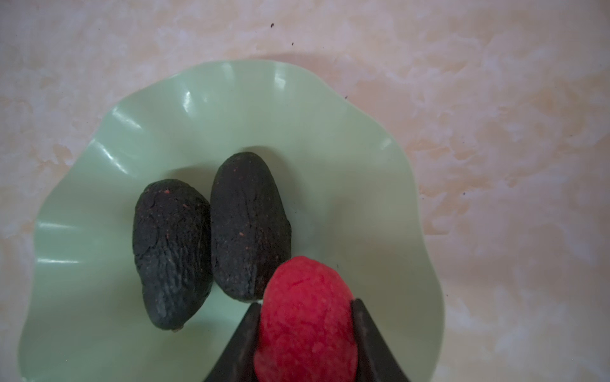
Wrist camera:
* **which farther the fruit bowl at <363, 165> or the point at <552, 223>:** point at <552, 223>
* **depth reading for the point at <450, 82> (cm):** 17.3
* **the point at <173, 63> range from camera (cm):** 22.0
